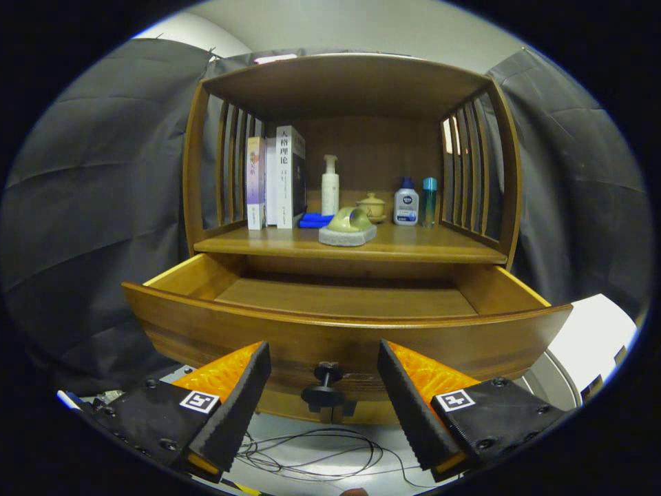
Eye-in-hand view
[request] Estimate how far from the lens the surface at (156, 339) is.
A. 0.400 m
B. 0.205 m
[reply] B
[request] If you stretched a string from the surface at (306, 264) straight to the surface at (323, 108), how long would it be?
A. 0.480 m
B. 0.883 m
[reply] A
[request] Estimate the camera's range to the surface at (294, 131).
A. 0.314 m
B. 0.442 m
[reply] B
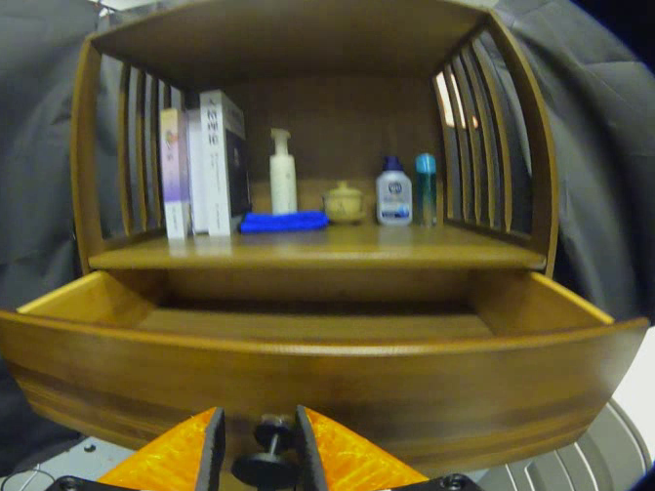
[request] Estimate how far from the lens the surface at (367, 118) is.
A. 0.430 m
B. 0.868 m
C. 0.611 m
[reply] C
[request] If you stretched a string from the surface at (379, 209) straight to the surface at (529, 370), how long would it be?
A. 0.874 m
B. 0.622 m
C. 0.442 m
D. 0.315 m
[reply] C
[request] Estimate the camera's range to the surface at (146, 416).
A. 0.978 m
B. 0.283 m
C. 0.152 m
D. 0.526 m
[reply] C
